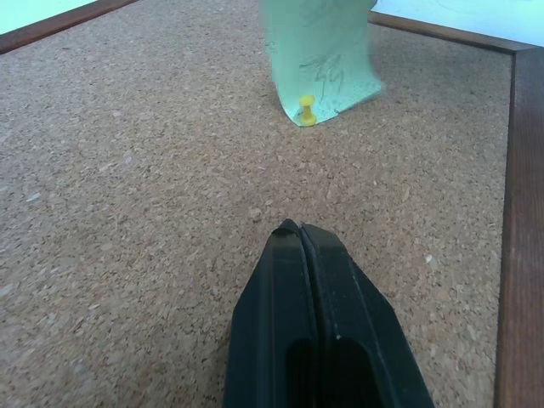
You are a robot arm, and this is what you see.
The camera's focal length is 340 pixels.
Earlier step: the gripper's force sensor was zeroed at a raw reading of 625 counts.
Can you tell me whether the spot at (448, 337) or the spot at (500, 243) is closer to the camera? Use a full sentence. Answer: In this photo, of the spot at (448, 337) and the spot at (500, 243), the one closer to the camera is the spot at (448, 337).
What is the distance between the camera and the spot at (392, 284) (centimeters)? Use a full sentence. Answer: The scene depth at the spot at (392, 284) is 9.8 centimeters.
If I'm looking through this camera, how far away is the green note at (322, 60) (centimeters)? Use a full sentence. Answer: Seen from the camera, the green note at (322, 60) lies at a depth of 14.1 centimeters.
Distance of the yellow pin at (308, 109) from the lens (centimeters)? Use a full sentence. Answer: Along the camera's viewing axis, the yellow pin at (308, 109) is 15.0 centimeters out.
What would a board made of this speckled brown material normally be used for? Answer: It is normally used for pinning up notes and papers.
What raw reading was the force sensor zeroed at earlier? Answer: It was zeroed at a raw reading of 625 counts.
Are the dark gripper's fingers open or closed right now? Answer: The gripper's fingers look closed, with their tips together.
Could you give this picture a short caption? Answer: Gripper facing a note on a corkboard
